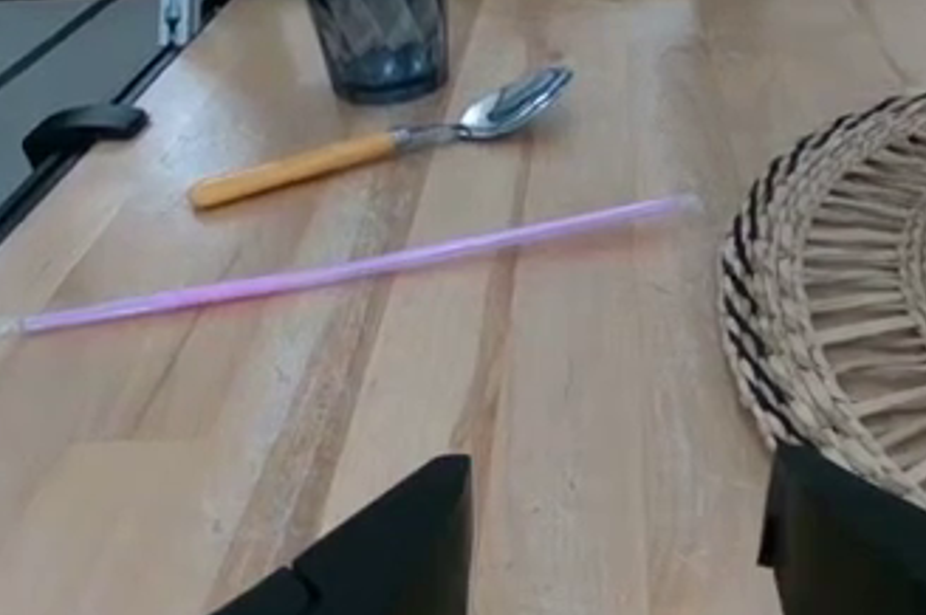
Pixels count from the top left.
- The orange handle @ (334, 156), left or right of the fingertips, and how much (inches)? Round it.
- 4 inches left
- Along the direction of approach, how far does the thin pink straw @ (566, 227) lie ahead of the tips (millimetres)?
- around 271 millimetres
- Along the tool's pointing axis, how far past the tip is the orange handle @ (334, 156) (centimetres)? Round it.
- around 34 centimetres
